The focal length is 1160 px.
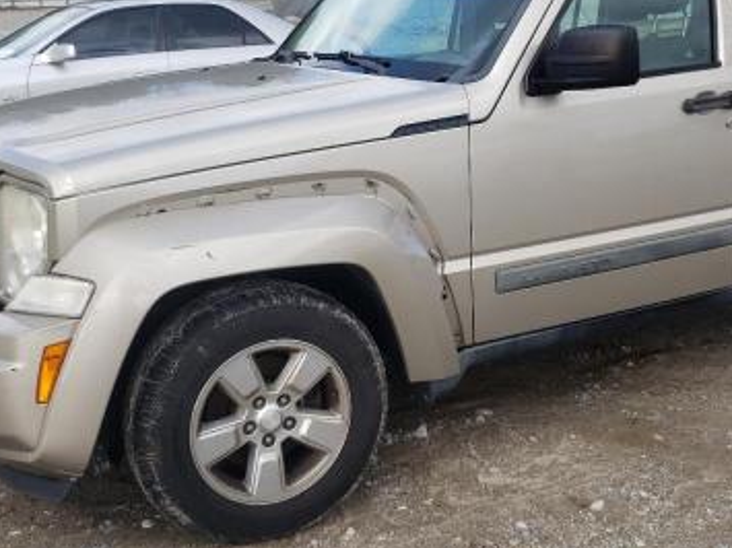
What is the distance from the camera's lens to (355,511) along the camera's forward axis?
149 inches

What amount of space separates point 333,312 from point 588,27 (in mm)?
1252

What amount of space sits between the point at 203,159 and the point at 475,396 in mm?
1846

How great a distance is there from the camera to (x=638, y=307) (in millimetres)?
4277

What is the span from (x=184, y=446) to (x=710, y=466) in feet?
6.10

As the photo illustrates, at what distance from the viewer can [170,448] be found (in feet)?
10.9

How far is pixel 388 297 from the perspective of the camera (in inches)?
141

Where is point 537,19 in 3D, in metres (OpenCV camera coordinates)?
(0.58, -0.86, 3.85)

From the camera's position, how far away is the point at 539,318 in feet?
13.2

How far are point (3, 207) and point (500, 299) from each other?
5.28 feet

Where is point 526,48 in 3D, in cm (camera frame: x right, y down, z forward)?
(54, -76, 384)

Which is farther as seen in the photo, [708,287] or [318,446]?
[708,287]

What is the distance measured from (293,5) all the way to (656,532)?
2177 cm

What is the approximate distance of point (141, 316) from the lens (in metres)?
3.21

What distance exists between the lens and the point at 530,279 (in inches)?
155

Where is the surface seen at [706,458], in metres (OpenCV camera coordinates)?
(1.21, 0.66, 4.08)

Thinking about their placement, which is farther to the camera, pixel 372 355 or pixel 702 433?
pixel 702 433

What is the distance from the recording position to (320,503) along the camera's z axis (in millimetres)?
3590

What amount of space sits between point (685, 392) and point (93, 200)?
263 centimetres

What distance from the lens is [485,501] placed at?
382cm
